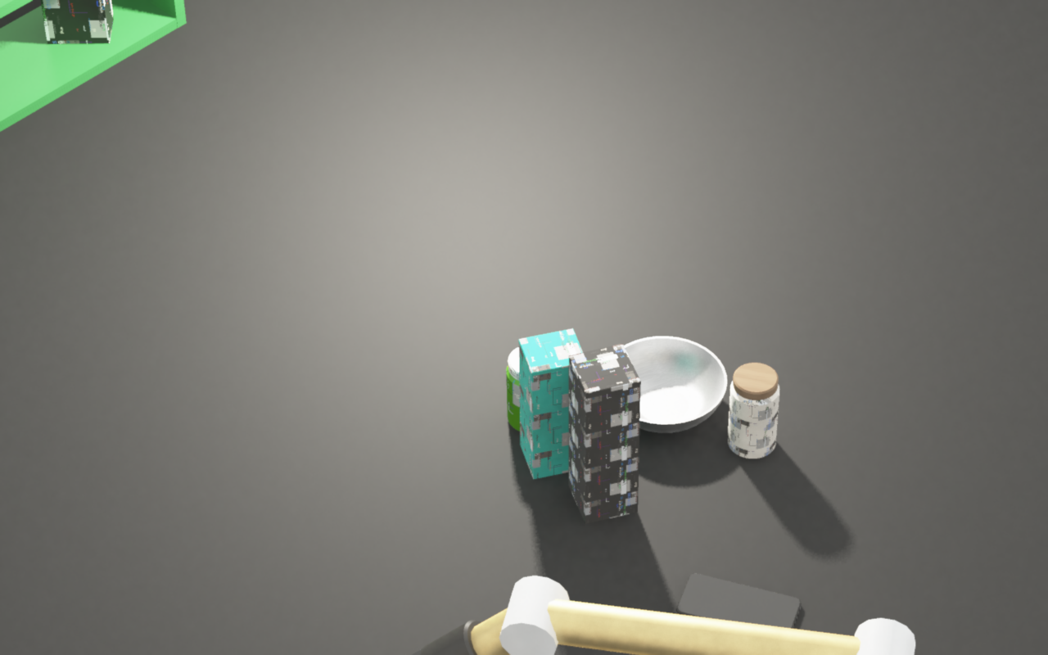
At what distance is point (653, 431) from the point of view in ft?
11.787

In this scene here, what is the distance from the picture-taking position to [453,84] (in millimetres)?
4168

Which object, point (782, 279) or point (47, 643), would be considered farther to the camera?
point (782, 279)

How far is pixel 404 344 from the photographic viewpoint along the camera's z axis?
375.8 cm

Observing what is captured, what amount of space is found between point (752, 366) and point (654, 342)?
0.189 meters

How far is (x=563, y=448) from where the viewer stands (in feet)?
11.636

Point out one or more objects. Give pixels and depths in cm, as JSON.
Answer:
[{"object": "phone", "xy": [737, 603], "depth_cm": 340.4}, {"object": "box", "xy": [603, 432], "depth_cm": 340.9}]

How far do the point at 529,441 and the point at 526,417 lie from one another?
36 mm

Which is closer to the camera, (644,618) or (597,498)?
(644,618)

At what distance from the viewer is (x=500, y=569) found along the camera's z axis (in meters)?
3.460

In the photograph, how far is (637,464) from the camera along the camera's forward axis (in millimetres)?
3467

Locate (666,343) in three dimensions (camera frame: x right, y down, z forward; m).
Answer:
(0.189, 0.021, 3.690)

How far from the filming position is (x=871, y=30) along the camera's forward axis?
167.43 inches

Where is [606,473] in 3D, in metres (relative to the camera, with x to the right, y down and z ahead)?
(0.103, 0.182, 3.461)

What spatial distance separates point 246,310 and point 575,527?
0.605m

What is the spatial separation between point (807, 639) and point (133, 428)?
1.153 metres

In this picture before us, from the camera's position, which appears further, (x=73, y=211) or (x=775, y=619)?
(x=73, y=211)

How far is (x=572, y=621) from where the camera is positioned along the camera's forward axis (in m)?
2.924
